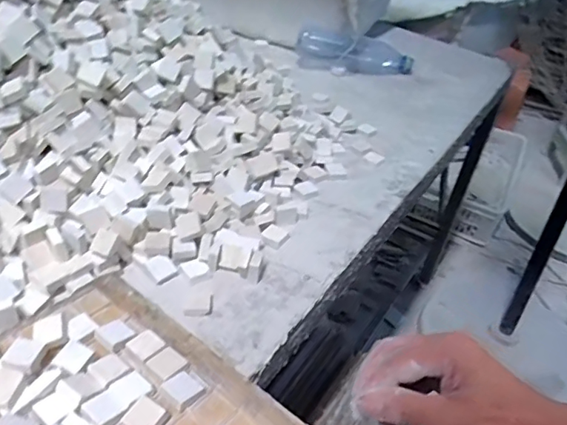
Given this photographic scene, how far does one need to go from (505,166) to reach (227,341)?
68.22 inches

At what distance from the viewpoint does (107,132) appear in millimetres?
630

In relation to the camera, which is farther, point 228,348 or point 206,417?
point 228,348

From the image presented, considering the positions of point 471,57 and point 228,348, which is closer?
point 228,348

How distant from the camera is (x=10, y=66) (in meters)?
0.591

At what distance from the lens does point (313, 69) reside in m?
1.040

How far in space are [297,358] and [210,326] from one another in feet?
1.515

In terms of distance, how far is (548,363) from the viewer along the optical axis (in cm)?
128.2

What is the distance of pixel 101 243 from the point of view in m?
0.535

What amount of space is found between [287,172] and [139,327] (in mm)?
292

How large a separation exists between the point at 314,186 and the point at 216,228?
0.547ft

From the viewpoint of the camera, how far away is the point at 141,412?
40.6 cm

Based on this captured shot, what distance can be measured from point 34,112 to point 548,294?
4.615 ft

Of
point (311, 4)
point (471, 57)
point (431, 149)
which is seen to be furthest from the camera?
point (471, 57)

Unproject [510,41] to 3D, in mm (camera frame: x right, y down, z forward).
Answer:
(751, -565, 1789)

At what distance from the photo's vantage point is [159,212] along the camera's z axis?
56.4 centimetres

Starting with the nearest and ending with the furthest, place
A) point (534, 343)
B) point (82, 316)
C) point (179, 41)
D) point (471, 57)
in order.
point (82, 316) → point (179, 41) → point (471, 57) → point (534, 343)

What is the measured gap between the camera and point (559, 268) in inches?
63.35

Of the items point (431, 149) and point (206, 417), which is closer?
point (206, 417)

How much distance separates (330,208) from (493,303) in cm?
99.7

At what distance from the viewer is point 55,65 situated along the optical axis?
626 mm

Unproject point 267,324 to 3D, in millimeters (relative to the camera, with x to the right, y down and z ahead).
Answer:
(-15, 107, 513)

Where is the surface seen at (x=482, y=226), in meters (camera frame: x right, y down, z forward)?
(0.613, 0.042, 1.668)
